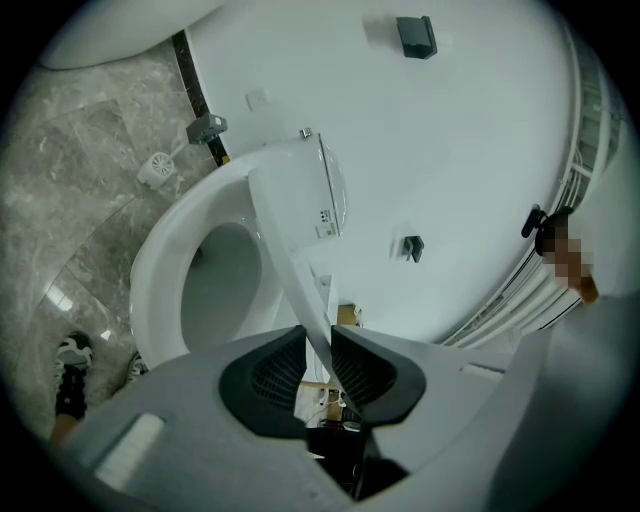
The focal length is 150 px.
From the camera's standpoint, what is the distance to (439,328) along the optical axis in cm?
211.8

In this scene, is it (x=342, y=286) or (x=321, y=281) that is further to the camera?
(x=342, y=286)

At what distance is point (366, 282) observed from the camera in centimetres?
130.9

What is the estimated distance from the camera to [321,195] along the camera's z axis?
483 mm

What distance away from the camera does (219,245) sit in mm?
444

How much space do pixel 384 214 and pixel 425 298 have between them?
1.226 meters

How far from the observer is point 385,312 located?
5.563 feet

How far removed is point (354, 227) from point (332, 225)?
1.352 feet

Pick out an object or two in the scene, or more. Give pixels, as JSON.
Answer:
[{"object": "bowl", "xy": [215, 291]}, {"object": "lid", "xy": [285, 241]}]

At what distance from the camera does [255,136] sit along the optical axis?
59.2cm

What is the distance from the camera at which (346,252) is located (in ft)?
3.560

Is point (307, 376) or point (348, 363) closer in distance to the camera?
point (348, 363)

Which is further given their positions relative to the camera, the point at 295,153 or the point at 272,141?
the point at 272,141

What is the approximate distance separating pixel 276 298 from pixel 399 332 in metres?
2.598

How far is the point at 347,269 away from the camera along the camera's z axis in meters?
1.213

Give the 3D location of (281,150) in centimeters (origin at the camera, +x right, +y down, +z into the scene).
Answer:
(-10.6, -28.7, 36.6)

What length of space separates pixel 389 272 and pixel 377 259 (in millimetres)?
207

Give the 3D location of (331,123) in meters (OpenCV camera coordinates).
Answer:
(0.053, -0.579, 0.547)
